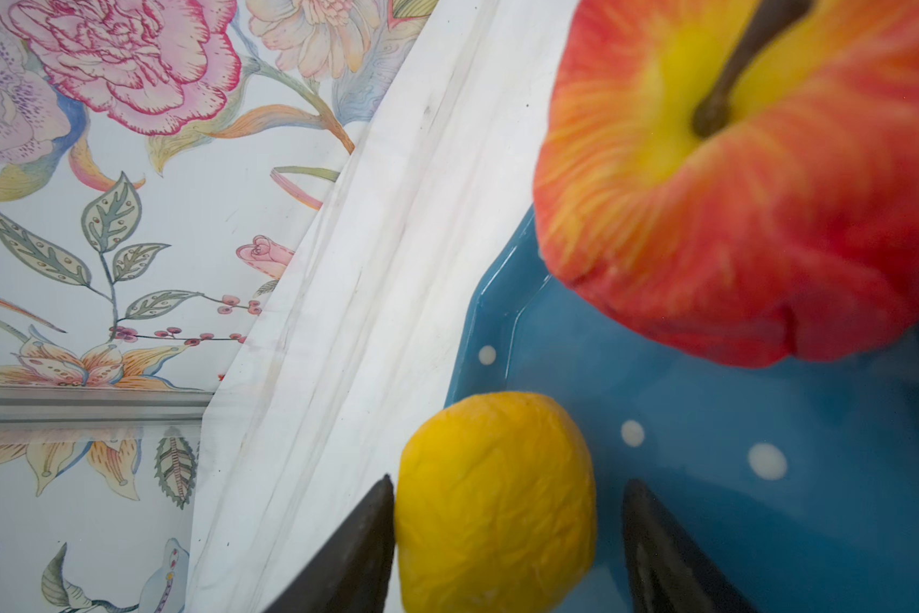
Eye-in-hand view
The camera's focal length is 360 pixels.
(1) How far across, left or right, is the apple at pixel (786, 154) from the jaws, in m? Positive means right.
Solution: 0.031
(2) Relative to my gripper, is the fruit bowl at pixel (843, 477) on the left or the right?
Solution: right
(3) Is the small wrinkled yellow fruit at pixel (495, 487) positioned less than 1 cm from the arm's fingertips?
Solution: no
